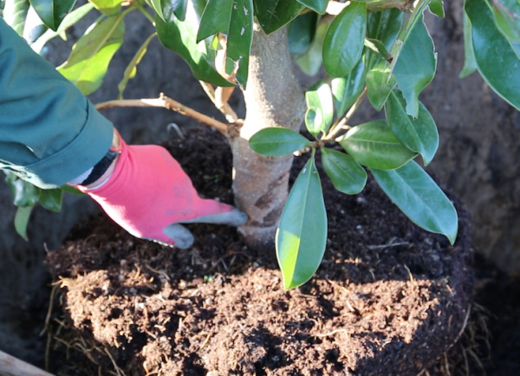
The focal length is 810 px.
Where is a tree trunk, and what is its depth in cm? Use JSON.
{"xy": [262, 113], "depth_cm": 93.4}
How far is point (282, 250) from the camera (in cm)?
84.2
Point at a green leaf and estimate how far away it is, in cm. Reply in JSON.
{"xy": [302, 229], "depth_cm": 85.5}
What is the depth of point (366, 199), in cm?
112.3
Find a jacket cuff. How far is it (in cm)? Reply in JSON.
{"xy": [74, 153], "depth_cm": 86.2}
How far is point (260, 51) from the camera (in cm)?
87.1
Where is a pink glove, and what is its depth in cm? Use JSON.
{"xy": [158, 197], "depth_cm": 97.1}
